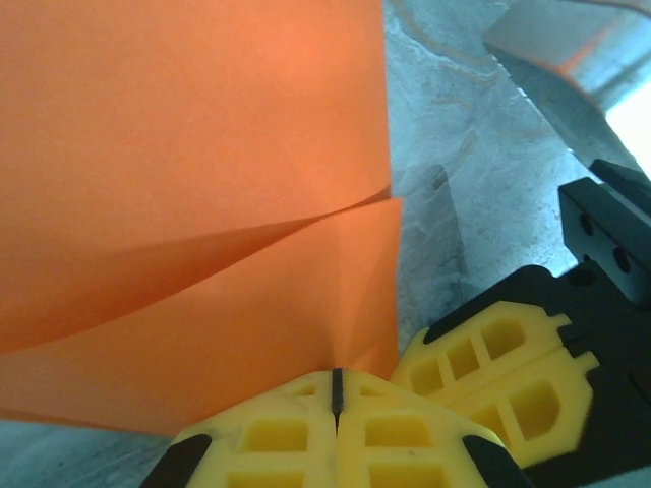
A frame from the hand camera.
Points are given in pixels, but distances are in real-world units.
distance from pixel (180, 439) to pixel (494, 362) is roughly 7.2 centimeters
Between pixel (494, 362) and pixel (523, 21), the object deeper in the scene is pixel (494, 362).
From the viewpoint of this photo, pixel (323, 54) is 7.7 centimeters away.
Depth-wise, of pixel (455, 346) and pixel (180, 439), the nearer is pixel (180, 439).
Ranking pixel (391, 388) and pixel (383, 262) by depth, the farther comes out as pixel (383, 262).
